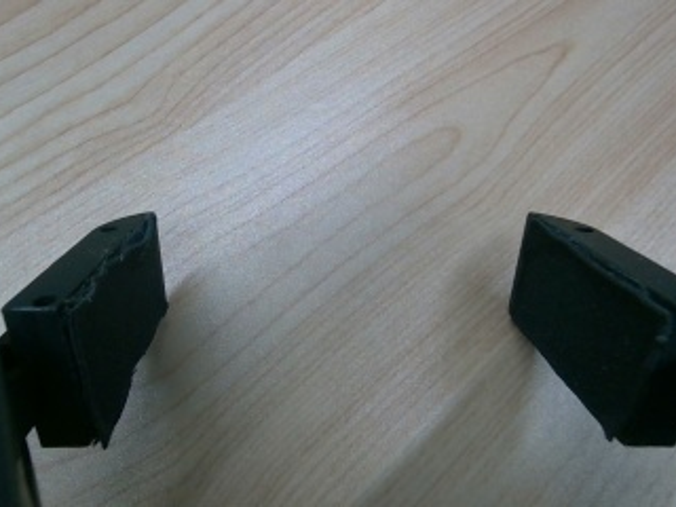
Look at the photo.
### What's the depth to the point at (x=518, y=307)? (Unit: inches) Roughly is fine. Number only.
4

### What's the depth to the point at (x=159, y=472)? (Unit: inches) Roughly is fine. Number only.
3

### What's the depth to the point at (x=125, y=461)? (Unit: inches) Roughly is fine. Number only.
3

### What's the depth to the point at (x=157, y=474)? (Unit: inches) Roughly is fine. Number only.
3

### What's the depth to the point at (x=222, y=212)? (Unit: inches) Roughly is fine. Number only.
4

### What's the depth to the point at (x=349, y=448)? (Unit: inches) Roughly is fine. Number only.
4

